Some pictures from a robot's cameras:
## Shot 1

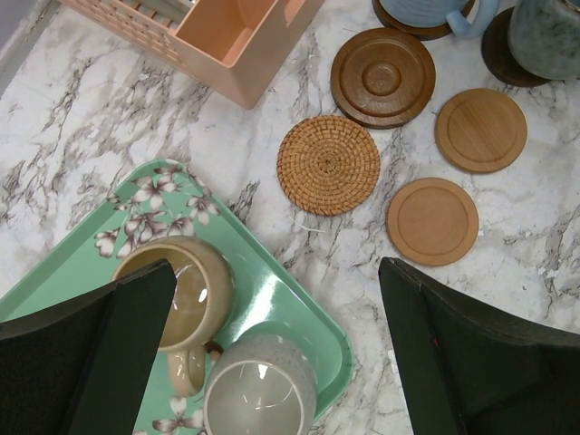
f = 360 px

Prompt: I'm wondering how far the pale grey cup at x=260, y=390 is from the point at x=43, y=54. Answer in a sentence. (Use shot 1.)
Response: The distance separating the point at x=43, y=54 and the pale grey cup at x=260, y=390 is roughly 0.458 meters.

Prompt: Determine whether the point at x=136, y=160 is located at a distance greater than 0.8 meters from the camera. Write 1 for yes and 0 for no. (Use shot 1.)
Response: 0

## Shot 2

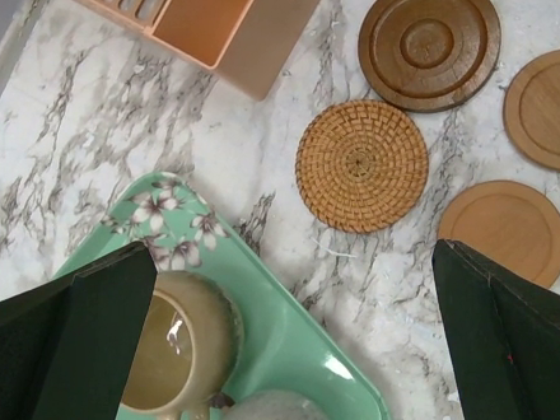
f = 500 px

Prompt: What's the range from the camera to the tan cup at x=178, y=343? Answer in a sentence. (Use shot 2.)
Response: The tan cup at x=178, y=343 is at a depth of 0.427 meters.

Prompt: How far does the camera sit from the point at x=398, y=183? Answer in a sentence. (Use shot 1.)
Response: In camera coordinates, the point at x=398, y=183 has a depth of 0.367 meters.

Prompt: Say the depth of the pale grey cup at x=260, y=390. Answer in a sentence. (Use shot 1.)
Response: The z-distance from the camera to the pale grey cup at x=260, y=390 is 0.344 meters.

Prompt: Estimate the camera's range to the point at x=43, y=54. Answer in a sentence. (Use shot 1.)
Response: The point at x=43, y=54 appears at a camera distance of 0.421 meters.

